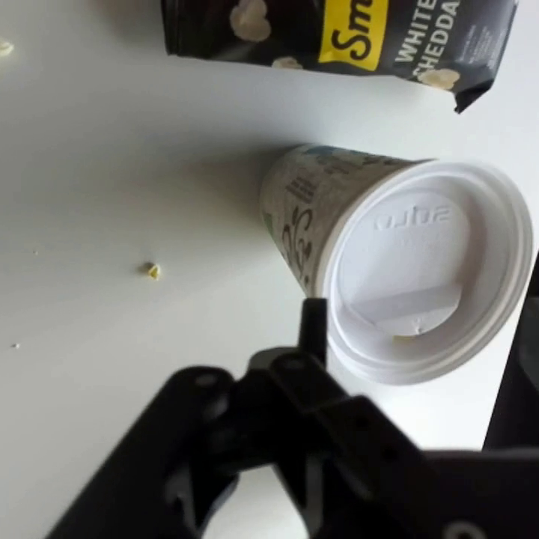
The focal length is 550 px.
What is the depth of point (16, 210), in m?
0.250
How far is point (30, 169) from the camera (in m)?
0.246
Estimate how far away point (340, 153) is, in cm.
25.3
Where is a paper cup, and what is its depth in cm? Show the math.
Pixel: (401, 234)
Opposite edges: (377, 381), (404, 161)
Span in the image = √((404 - 377)² + (381 - 161)²) = 222 px
Real span ≈ 8.6 cm
Distance from the camera = focal length × real span / span in the image = 550 × 8.6 / 222 = 21.3 cm
